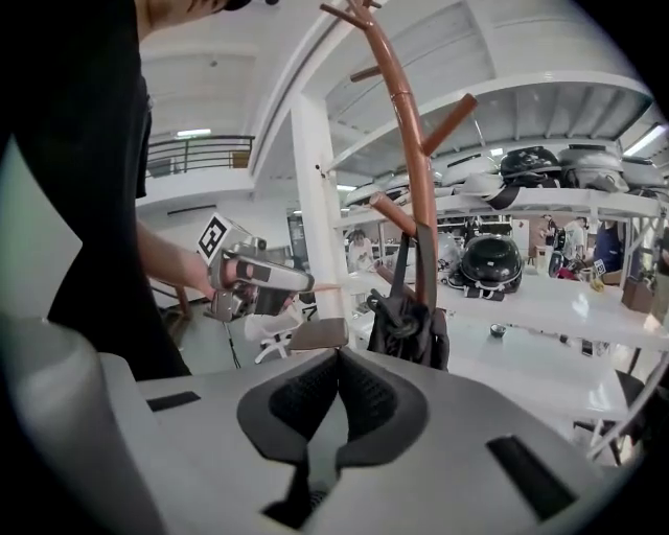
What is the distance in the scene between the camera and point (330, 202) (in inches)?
49.68

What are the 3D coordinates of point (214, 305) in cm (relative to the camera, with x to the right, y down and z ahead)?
(-19.0, 5.8, 21.0)

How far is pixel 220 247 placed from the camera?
0.192 meters

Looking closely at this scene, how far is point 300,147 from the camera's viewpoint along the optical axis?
3.725 feet

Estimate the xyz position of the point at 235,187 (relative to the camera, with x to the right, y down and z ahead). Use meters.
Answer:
(-2.068, -1.674, 2.749)

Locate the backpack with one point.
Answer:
(411, 325)

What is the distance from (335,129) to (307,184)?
1610mm

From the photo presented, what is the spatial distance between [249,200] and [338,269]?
11.647 ft

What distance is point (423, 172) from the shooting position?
6.76 inches

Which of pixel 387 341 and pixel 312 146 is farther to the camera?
pixel 312 146

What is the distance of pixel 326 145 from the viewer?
1.188m

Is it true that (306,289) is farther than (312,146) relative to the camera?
No

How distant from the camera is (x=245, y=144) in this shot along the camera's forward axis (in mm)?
2761

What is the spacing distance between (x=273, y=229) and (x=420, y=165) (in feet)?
14.041

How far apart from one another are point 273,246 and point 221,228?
13.516 feet

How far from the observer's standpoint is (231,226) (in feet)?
0.641

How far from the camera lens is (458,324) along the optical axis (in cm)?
99.9
